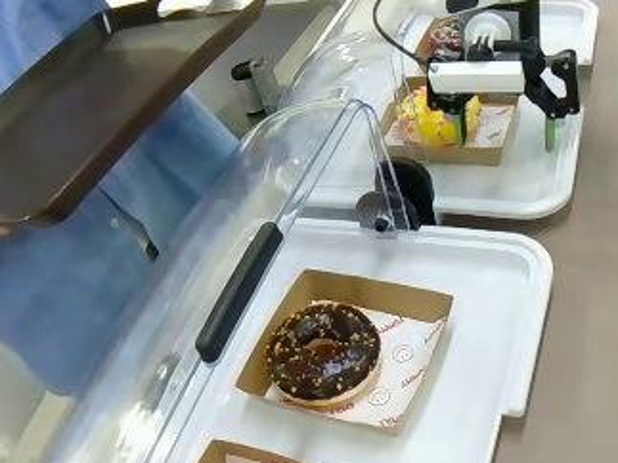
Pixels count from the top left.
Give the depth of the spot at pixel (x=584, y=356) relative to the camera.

Maybe 50.7 cm.

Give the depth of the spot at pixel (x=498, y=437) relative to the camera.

Maybe 47.8 cm.

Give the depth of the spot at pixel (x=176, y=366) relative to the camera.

Maybe 35.1 cm.

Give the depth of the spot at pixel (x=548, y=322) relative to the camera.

Maybe 54.0 cm.

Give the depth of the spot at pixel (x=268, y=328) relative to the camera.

Maybe 57.0 cm.

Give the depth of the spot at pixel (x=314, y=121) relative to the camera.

Maybe 50.4 cm.

